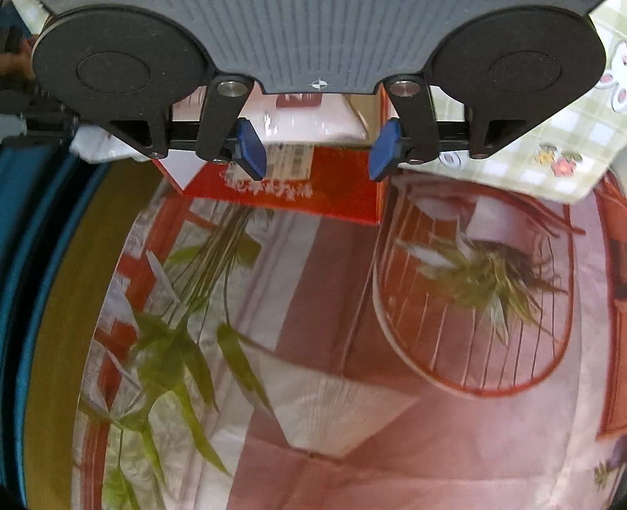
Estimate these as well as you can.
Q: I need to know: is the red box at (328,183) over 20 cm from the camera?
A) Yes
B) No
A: A
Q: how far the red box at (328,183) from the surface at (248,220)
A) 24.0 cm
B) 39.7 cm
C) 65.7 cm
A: A
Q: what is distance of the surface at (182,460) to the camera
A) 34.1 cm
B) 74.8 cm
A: A
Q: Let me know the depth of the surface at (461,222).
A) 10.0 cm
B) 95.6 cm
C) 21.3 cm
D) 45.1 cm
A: D
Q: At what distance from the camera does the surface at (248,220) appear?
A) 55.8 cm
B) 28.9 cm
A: A
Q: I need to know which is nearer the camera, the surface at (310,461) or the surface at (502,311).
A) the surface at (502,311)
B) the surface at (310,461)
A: B
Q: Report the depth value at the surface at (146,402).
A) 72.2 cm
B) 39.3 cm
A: B
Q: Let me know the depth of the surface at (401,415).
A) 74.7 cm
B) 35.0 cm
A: B
